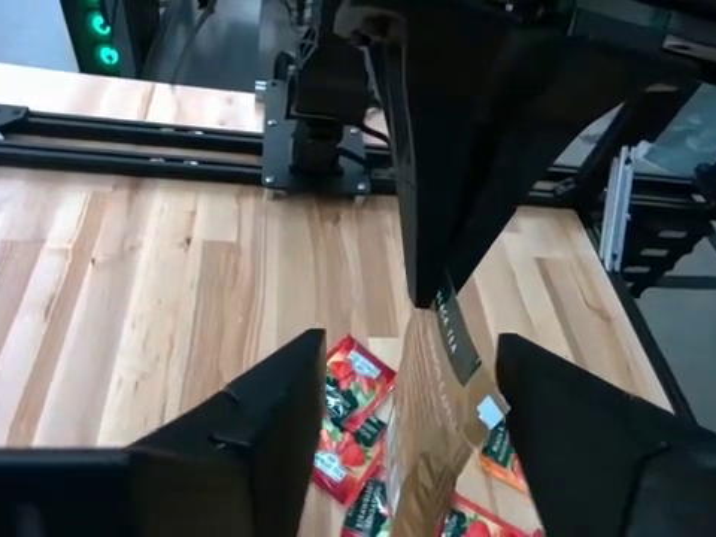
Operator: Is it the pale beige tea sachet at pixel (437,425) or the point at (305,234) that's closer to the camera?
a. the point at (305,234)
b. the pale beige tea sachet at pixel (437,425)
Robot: b. the pale beige tea sachet at pixel (437,425)
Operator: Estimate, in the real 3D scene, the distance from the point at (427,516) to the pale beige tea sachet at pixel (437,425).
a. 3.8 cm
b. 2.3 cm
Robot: b. 2.3 cm
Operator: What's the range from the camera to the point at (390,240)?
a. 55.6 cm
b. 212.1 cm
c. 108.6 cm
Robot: a. 55.6 cm
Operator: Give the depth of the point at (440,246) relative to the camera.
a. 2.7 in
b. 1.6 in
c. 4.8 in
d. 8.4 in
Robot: c. 4.8 in
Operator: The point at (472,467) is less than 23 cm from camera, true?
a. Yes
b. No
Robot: b. No
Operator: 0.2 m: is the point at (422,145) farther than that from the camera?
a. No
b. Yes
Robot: a. No
